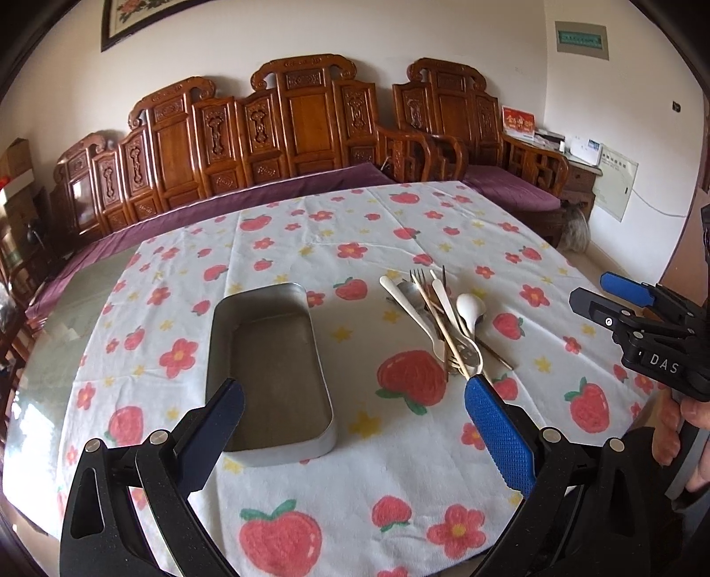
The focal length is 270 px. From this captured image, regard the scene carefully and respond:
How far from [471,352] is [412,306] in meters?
0.112

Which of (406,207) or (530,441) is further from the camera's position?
(406,207)

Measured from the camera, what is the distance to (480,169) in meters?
1.233

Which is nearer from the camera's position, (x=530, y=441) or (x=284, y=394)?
(x=530, y=441)

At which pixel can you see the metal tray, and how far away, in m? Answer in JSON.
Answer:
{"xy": [271, 355], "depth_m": 0.327}

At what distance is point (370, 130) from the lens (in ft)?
3.894

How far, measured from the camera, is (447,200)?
0.661m

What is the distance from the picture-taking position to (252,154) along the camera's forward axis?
1.121 meters

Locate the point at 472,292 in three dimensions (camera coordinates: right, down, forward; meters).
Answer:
(0.183, -0.015, 0.397)

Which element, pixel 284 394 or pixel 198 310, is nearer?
pixel 284 394

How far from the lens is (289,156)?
1.168 meters

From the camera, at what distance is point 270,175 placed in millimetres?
1199

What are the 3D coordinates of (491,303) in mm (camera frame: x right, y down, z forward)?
(209, 2, 378)

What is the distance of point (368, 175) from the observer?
1.120 meters

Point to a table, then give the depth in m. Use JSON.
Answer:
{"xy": [364, 497], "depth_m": 0.203}

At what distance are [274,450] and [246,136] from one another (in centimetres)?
135.2

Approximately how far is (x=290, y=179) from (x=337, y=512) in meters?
1.275

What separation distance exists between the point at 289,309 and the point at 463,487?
1.005ft

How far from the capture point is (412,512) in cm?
18.9
